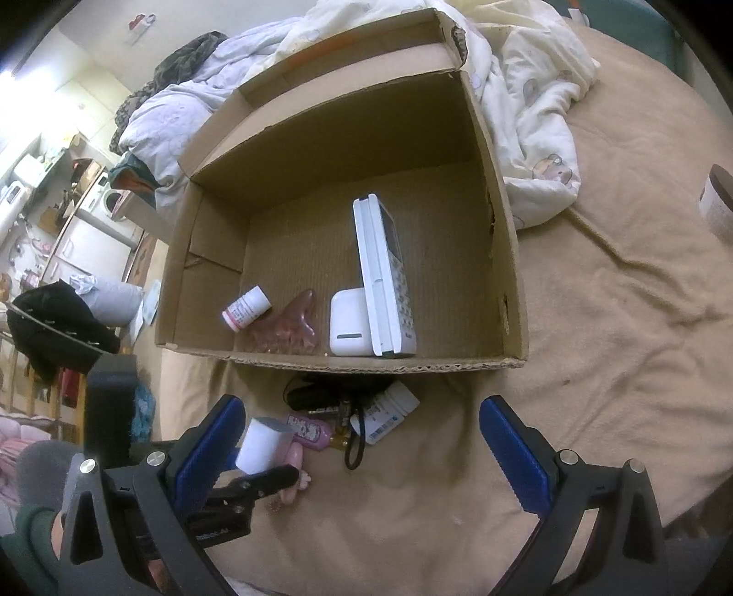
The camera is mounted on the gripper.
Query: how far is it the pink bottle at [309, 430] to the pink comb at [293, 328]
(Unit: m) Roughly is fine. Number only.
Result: 0.09
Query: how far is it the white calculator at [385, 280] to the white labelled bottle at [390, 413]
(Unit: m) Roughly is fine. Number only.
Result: 0.09
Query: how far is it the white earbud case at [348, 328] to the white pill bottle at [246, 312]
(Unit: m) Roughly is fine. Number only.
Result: 0.11
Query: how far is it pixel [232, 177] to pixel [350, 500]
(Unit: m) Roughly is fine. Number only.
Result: 0.32
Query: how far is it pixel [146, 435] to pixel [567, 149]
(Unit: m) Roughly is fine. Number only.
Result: 1.68
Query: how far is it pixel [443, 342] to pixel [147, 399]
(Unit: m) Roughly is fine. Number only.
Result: 1.50
